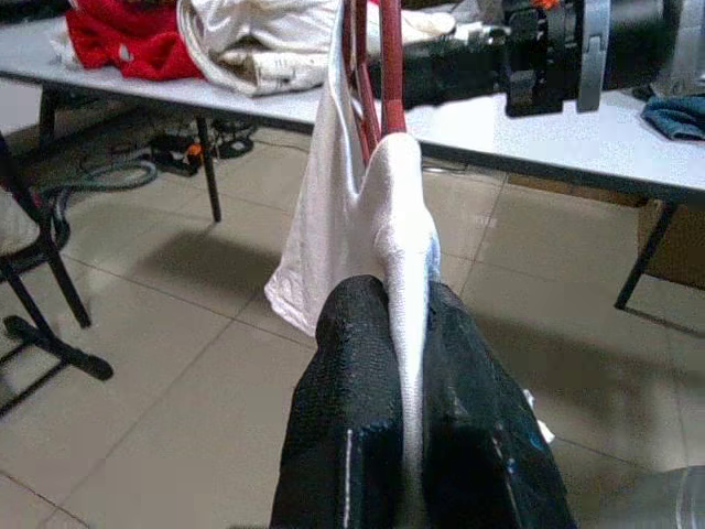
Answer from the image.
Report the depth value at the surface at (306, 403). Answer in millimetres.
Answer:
Estimated at 64 mm.
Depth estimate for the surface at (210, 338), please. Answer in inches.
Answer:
Roughly 45.7 in from the viewpoint.
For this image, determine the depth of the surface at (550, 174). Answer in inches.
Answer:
Its depth is about 17.6 in.
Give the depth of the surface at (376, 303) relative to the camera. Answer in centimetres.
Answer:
7.5 cm or so.
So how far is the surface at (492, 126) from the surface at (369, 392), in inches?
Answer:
My estimate is 19.6 in.
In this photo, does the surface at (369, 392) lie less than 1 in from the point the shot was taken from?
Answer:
No.
